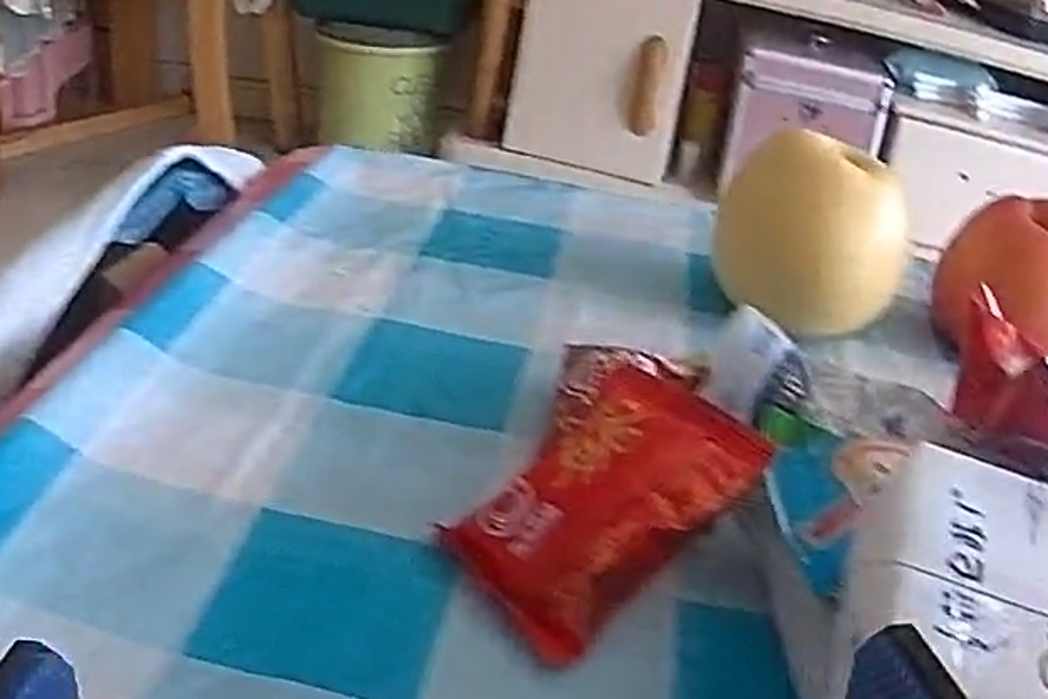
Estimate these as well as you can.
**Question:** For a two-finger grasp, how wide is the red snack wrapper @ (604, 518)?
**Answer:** 4.4 centimeters.

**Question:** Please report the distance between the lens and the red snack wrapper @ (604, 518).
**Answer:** 24.9 centimeters.

